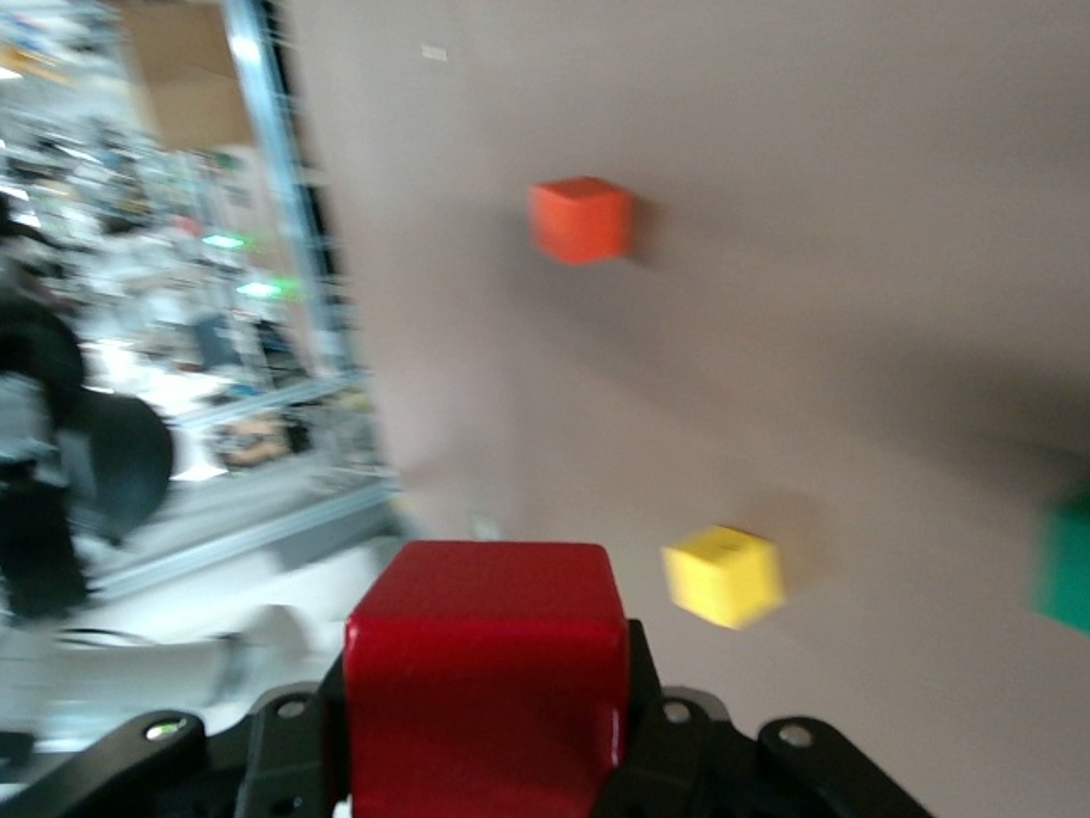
From the image, the width of the orange cube at (579, 220) is estimated at 0.077 meters.
Of the yellow cube at (722, 576) and the red block at (486, 673), the more remote from the camera is the yellow cube.
